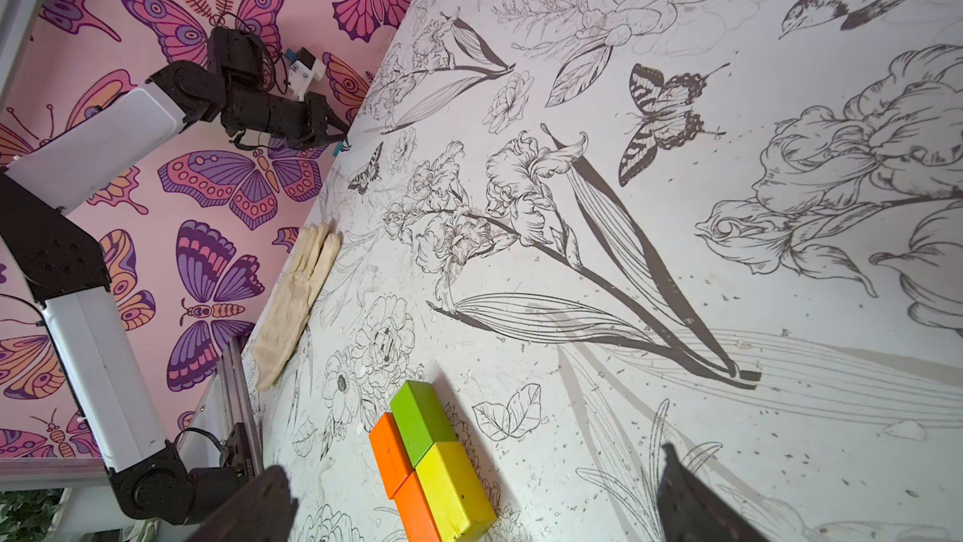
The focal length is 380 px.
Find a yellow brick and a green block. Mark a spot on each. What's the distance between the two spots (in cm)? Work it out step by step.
Yellow brick: at (456, 496), depth ≈ 26.3 cm
Green block: at (422, 422), depth ≈ 30.6 cm
Difference across the image ≈ 4.4 cm
Depth difference = 30.6 − 26.3 = 4.3 cm
Distance = √(difference across the image² + depth difference²) = √(4.4² + 4.3²) = 6.2 cm
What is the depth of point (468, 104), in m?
0.439
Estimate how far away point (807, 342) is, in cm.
18.7
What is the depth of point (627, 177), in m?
0.277
